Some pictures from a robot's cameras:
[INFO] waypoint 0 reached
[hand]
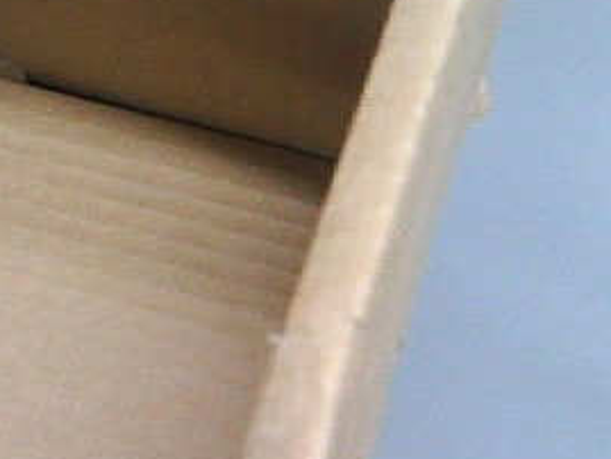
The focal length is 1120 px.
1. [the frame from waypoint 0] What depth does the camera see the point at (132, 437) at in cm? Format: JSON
{"value_cm": 29.3}
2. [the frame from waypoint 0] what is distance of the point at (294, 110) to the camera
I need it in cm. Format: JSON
{"value_cm": 32.0}
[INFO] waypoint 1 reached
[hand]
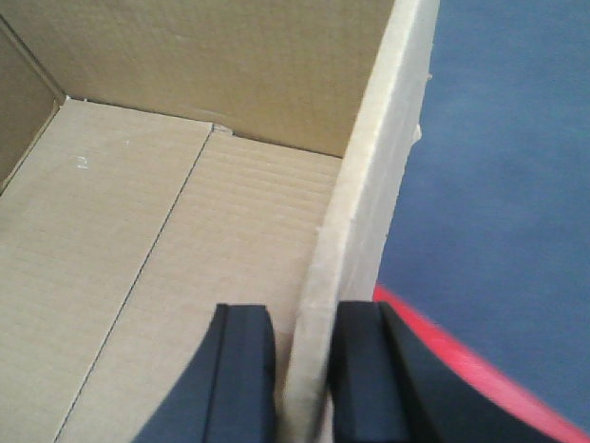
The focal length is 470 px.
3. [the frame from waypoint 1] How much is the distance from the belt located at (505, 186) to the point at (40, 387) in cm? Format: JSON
{"value_cm": 48.6}
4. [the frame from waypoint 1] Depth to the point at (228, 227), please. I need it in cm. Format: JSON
{"value_cm": 32.4}
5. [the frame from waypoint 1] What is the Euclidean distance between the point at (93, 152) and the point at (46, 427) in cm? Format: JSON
{"value_cm": 19.8}
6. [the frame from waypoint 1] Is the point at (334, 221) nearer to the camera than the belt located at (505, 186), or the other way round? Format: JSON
{"value": "point at (334, 221)"}
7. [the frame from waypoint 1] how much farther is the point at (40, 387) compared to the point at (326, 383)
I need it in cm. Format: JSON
{"value_cm": 20.2}
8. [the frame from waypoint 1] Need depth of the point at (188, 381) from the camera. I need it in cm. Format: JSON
{"value_cm": 8.1}
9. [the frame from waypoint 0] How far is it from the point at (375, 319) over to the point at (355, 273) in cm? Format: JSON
{"value_cm": 1.0}
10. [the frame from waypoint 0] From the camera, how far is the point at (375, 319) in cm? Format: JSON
{"value_cm": 11.0}
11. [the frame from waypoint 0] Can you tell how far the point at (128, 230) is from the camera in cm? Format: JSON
{"value_cm": 32.5}
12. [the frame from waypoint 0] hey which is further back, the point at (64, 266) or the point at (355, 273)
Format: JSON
{"value": "point at (64, 266)"}
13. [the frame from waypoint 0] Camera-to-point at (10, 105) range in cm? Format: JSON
{"value_cm": 34.6}
